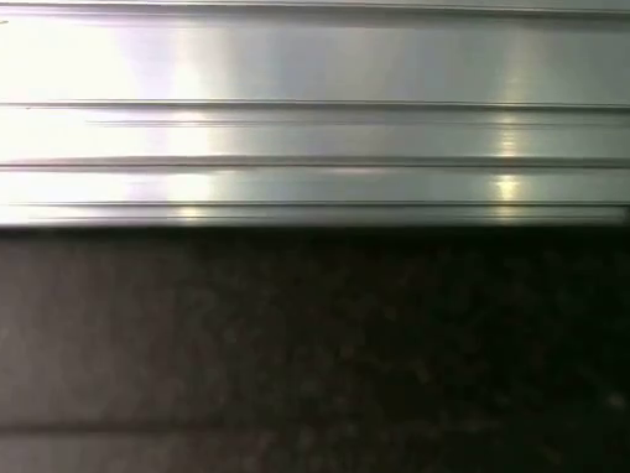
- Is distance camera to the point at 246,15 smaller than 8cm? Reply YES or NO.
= NO
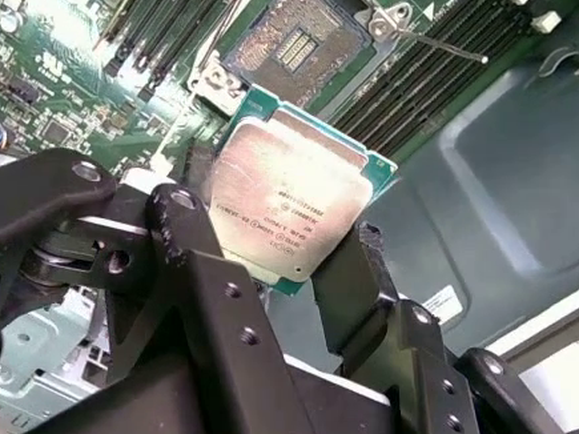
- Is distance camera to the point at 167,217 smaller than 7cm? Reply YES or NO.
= NO
